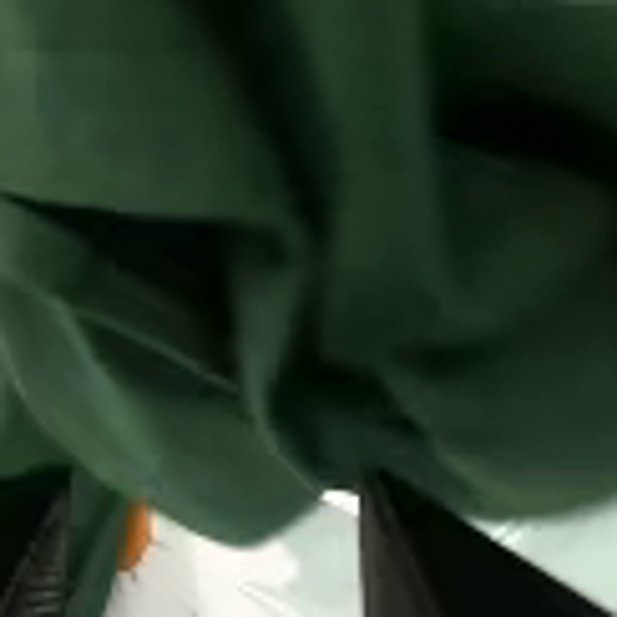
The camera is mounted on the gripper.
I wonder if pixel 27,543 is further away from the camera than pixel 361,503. no
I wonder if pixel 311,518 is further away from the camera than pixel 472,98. yes
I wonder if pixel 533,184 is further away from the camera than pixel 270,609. no
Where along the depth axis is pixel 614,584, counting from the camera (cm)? 19.4 cm
